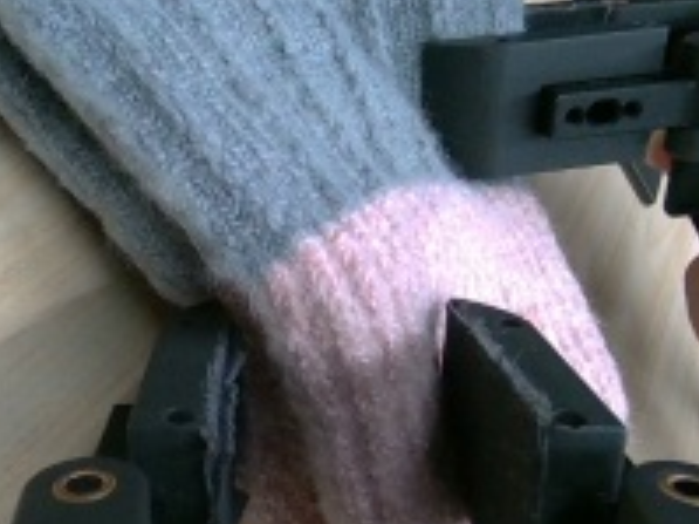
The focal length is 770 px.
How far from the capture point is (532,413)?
0.073 metres

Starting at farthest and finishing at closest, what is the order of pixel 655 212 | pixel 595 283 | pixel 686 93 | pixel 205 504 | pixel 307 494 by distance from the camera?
pixel 655 212 > pixel 595 283 > pixel 686 93 > pixel 307 494 > pixel 205 504

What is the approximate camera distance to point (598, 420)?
0.071m

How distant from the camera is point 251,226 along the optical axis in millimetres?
88

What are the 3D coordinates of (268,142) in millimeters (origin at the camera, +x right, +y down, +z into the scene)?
(-10, -15, 98)

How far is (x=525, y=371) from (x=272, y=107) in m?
0.052

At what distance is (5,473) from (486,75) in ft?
0.315

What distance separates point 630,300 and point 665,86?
0.128 metres

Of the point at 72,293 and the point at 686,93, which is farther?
the point at 686,93

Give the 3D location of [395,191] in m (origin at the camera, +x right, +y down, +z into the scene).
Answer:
(0.007, -0.010, 0.118)

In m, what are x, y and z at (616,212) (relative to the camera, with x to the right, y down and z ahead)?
(0.088, -0.016, 0.265)

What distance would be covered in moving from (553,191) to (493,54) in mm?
108

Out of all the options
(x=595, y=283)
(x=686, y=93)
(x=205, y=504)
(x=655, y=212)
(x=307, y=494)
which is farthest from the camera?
(x=655, y=212)

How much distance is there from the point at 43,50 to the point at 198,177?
2.5 centimetres

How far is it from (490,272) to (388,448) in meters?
0.035

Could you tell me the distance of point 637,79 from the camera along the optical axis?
0.456 ft

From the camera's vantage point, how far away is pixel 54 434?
96 mm

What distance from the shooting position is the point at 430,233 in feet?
0.360

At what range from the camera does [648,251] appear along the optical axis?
0.276 metres

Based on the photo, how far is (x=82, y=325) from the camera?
4.09 inches

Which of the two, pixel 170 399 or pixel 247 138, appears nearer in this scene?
pixel 170 399

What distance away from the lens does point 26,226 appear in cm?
10.2
